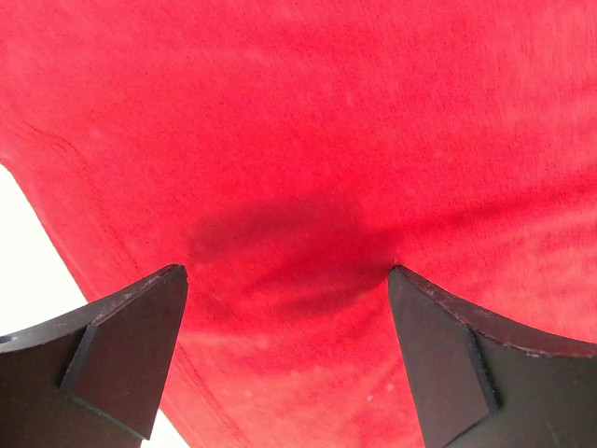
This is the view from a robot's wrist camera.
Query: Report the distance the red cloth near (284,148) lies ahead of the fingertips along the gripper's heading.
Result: The red cloth near (284,148): 24 mm.
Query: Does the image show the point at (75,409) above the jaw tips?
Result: No.
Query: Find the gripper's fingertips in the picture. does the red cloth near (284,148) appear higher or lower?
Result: The red cloth near (284,148) is higher in the picture.
